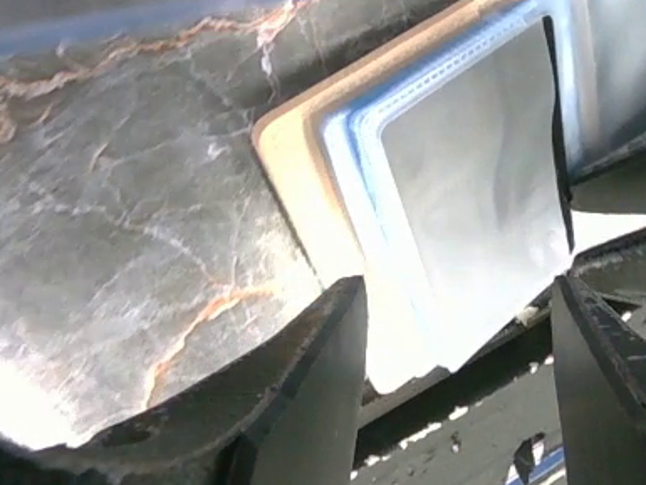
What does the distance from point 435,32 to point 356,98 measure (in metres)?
0.024

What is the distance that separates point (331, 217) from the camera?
0.564 ft

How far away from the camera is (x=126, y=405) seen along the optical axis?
0.597 ft

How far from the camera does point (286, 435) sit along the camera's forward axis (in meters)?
0.085

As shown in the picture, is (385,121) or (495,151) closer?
(385,121)

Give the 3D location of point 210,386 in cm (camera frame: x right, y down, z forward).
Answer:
(-1.3, 1.8, 9.7)

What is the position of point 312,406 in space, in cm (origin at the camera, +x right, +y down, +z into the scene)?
(-0.1, 2.2, 9.9)

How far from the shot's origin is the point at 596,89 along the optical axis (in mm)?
181

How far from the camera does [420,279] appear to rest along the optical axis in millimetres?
189

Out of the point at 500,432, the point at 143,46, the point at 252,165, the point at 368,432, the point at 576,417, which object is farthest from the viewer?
the point at 500,432

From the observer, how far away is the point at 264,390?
0.093 m

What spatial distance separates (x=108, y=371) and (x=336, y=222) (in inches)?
2.36

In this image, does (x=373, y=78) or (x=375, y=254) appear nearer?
(x=373, y=78)

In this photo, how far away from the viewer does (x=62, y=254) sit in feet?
0.509

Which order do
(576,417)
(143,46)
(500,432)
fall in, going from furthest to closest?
(500,432)
(143,46)
(576,417)

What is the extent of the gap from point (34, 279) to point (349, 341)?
67 mm

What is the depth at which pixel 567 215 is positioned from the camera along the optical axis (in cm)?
20.3

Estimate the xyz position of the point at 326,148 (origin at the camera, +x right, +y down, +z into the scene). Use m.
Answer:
(0.001, -0.020, 0.158)

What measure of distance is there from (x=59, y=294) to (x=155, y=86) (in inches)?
1.86

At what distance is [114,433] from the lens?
3.26 inches

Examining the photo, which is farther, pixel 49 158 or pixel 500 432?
pixel 500 432

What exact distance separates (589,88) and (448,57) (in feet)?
0.157

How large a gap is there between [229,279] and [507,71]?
0.266 feet
